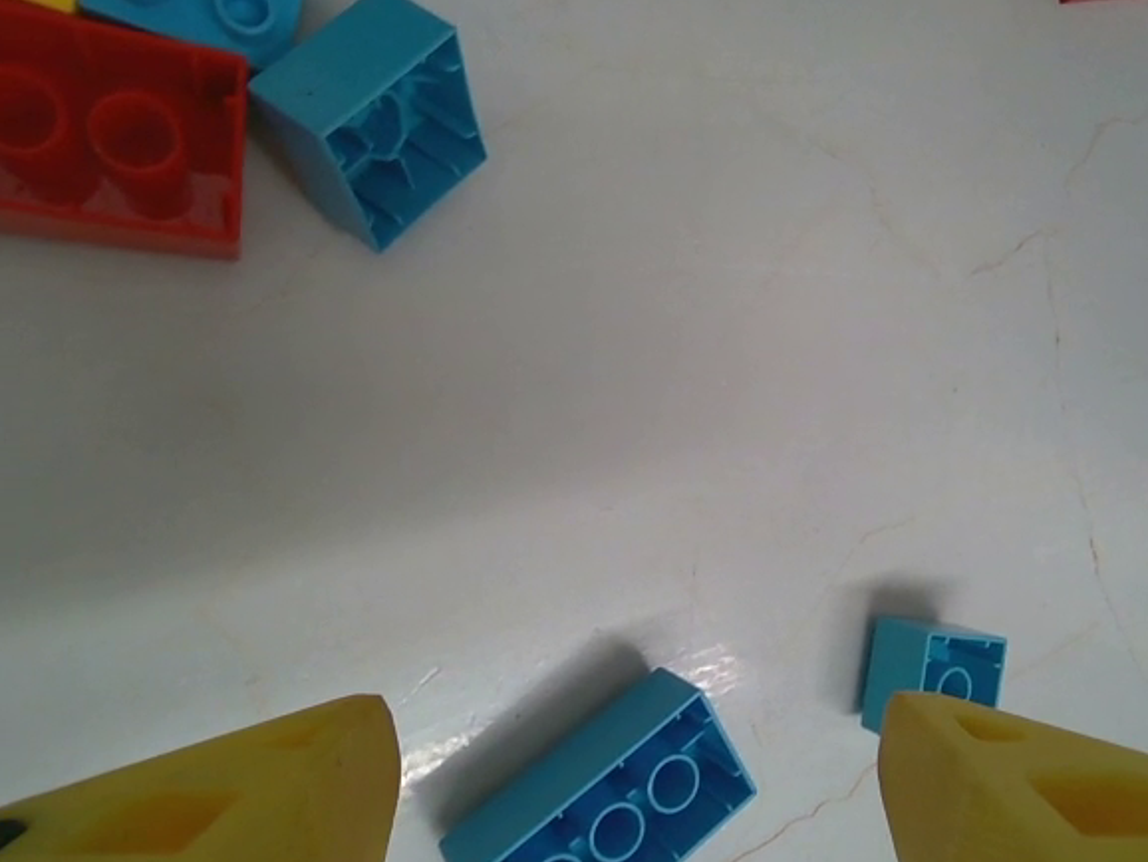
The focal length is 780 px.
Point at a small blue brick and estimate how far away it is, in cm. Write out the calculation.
Pixel: (936, 668)
Edges: (862, 671), (1000, 689)
Size in pixels = √((1000 − 862)² + (689 − 671)²) = 139 px
Real size ≈ 3.8 cm
Distance = focal length × real size ÷ size in pixels = 780 × 3.8 ÷ 139 = 21.3 cm
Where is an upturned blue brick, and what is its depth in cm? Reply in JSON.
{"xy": [592, 803], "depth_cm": 16.5}
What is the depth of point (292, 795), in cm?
6.9
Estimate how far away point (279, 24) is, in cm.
13.7
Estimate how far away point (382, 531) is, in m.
0.17
